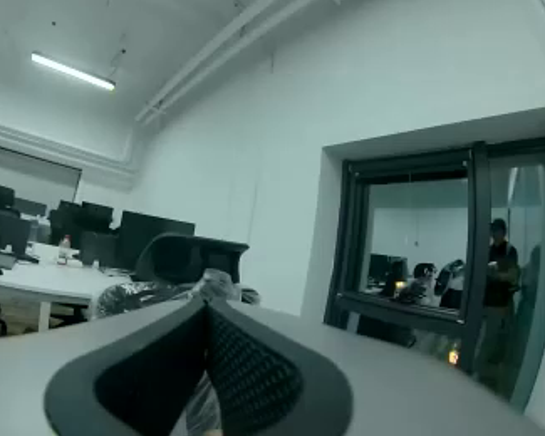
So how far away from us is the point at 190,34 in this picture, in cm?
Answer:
235.1 cm
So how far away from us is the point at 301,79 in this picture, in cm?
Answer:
169.8 cm
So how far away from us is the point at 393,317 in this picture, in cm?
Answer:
134.3 cm
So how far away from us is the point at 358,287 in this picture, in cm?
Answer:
162.0 cm
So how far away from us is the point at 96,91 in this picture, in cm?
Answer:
320.0 cm
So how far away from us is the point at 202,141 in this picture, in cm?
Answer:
260.0 cm
